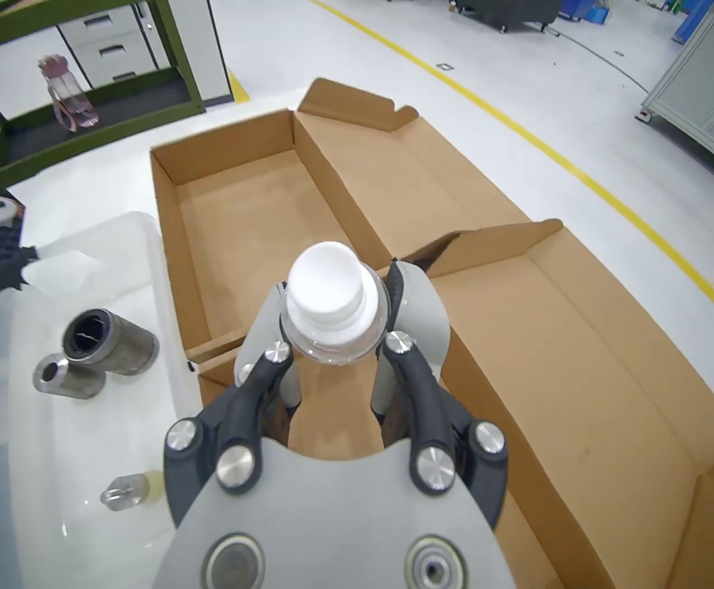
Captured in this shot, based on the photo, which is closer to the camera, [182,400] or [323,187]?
[182,400]

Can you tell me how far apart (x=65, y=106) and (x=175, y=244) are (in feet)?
3.250

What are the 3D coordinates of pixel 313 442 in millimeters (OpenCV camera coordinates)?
(-33, 152, 251)

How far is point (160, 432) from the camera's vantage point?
0.258m

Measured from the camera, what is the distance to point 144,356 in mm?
275

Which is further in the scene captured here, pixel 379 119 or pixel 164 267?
pixel 379 119

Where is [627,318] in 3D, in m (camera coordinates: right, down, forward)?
(0.337, 0.042, 0.294)

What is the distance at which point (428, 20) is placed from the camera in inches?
104.18

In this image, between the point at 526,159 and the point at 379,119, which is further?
the point at 526,159

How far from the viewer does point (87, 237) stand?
254 millimetres

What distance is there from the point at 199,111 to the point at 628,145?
8.649ft

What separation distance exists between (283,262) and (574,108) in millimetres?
2718

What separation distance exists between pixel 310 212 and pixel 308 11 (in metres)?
3.520

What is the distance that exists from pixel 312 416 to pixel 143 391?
183mm

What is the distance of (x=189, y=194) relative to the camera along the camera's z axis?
406 millimetres

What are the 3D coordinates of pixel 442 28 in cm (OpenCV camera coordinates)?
(98.0, -260.6, 254.1)

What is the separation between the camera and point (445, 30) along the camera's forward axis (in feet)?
8.253

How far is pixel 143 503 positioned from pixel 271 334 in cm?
27.7

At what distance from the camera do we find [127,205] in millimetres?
405

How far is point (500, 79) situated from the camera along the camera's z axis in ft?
6.570

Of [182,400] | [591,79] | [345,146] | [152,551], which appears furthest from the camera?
[591,79]

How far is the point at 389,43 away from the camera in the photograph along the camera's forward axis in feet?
7.397

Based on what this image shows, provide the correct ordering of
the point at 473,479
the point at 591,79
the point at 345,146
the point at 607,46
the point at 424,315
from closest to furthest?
the point at 473,479
the point at 424,315
the point at 345,146
the point at 591,79
the point at 607,46
